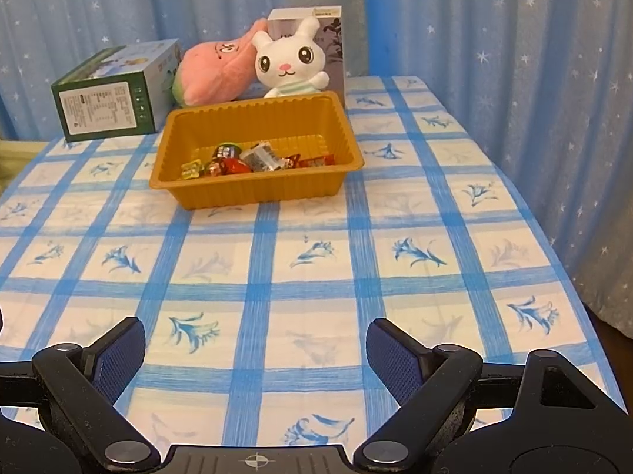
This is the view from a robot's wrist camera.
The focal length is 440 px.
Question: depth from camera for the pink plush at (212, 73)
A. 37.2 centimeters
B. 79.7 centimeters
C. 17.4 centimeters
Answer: B

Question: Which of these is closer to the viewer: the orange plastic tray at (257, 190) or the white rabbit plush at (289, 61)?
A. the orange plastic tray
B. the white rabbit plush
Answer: A

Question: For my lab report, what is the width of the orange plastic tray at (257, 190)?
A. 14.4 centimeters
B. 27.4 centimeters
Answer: B

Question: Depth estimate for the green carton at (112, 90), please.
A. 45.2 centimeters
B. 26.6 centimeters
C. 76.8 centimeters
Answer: C

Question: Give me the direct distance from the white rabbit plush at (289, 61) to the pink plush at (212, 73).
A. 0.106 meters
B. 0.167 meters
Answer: B

